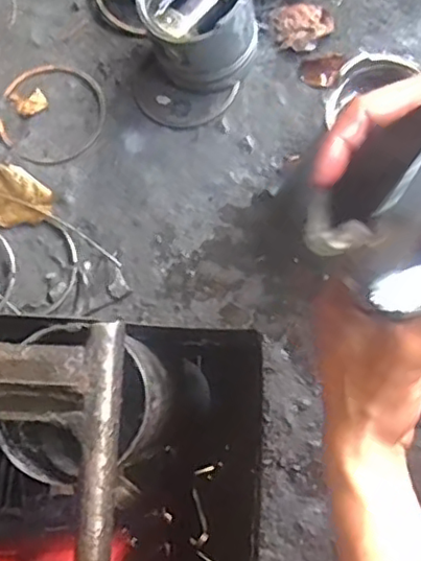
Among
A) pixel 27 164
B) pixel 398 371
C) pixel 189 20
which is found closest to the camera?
pixel 398 371

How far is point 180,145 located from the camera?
592 mm

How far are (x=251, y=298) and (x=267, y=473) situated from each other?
0.481 ft

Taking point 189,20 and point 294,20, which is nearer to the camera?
point 189,20

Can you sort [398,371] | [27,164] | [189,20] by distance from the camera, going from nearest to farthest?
[398,371], [189,20], [27,164]

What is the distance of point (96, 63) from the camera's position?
62.3 centimetres

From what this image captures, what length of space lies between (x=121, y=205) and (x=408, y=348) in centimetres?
33.7

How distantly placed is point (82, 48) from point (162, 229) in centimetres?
19.9

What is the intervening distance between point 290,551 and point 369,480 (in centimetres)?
21.9

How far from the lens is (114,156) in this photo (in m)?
0.60

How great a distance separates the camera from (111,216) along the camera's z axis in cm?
58.3

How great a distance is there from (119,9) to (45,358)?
0.39 m

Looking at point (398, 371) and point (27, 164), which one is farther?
point (27, 164)

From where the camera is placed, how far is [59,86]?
61.9 cm

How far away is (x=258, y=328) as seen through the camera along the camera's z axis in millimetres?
552

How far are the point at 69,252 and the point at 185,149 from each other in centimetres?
13.8

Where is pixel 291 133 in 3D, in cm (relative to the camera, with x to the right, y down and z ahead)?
(7.4, -13.3, 58.0)

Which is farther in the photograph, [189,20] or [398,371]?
[189,20]

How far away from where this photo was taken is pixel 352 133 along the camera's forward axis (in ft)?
1.10

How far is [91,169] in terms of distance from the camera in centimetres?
59.6

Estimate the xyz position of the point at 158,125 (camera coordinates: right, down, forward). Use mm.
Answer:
(-47, -142, 602)

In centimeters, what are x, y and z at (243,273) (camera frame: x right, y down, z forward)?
(3.0, -0.7, 56.4)

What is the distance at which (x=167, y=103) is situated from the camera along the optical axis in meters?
0.61
